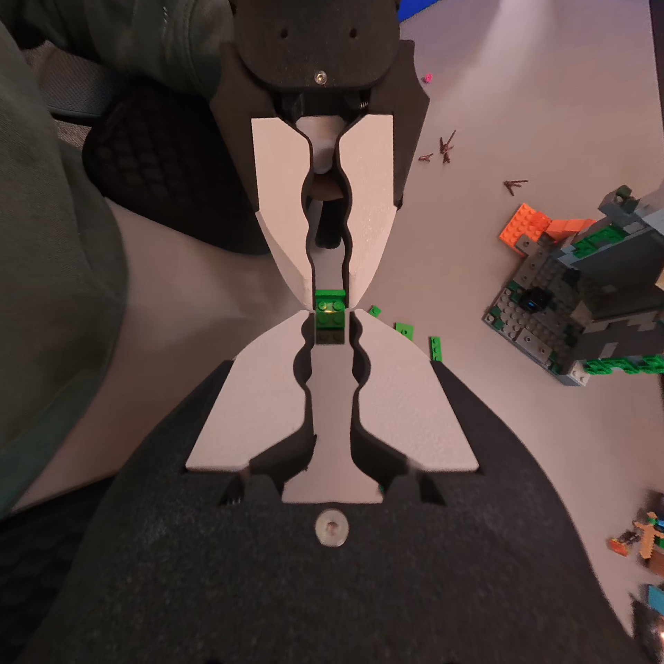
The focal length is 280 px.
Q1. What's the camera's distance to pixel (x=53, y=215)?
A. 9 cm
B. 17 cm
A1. B.

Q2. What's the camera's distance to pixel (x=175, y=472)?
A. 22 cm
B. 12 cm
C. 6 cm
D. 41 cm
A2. C.

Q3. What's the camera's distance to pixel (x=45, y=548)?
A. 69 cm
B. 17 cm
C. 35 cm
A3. B.

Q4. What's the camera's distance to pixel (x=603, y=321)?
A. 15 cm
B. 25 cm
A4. B.

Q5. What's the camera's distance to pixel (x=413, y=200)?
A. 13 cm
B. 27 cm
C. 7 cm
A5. B.

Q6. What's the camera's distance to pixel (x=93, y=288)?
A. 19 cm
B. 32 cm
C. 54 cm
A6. A.

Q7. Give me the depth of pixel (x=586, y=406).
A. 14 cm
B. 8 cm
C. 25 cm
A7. C.

